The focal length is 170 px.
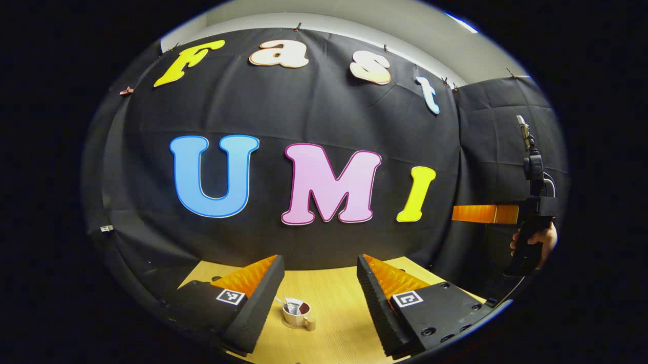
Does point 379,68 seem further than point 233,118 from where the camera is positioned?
Yes

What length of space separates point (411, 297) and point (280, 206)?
519 mm

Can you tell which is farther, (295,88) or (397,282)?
(295,88)

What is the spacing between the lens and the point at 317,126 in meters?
0.535

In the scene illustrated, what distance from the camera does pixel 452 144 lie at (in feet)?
2.317

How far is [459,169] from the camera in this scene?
2.403 ft

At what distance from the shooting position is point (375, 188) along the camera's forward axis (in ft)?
2.018

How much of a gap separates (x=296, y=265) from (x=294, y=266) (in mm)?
14

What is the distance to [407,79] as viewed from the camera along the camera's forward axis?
60.7cm

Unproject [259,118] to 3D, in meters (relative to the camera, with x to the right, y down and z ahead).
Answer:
(-0.212, -0.238, 0.477)

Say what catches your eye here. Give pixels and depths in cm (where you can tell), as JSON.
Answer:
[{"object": "toothpaste tube", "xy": [292, 305]}, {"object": "wooden desktop", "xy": [334, 296], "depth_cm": 47.5}]

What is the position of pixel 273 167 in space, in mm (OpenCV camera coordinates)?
(-166, -54, 514)

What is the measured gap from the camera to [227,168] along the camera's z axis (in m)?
0.462

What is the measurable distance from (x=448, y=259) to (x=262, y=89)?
139.2 cm

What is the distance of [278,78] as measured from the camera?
46.8 cm

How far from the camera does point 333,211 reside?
0.584 m

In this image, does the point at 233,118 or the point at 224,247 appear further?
the point at 224,247

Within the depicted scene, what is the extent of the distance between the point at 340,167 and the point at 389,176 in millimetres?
212
